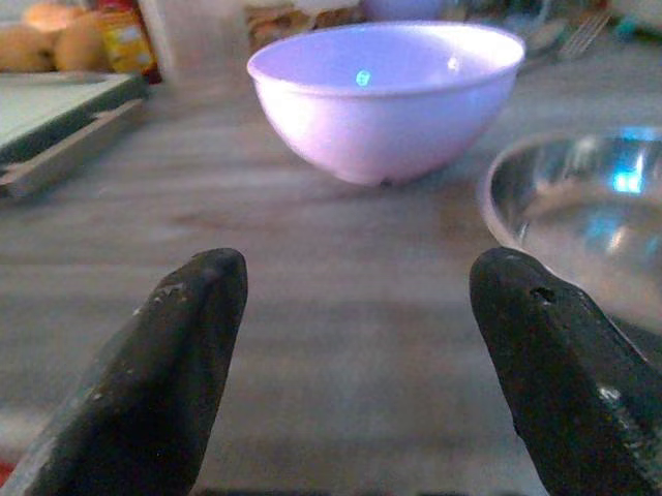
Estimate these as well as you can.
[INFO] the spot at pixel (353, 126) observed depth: 17.6cm
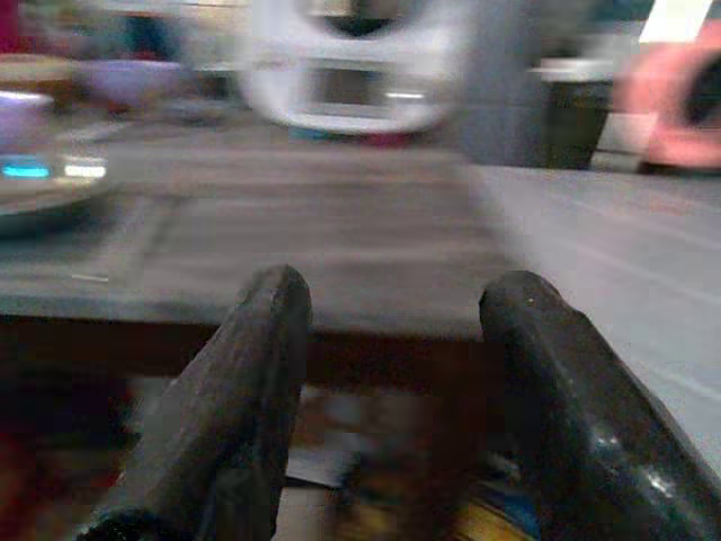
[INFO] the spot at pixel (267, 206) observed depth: 39.8cm
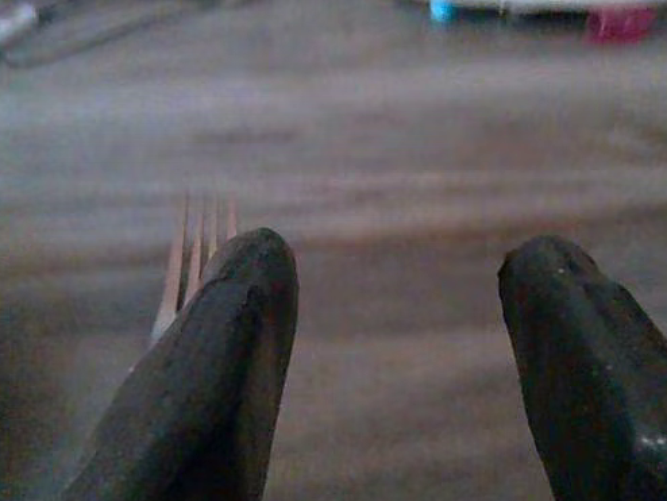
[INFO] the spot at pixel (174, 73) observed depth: 27.3cm
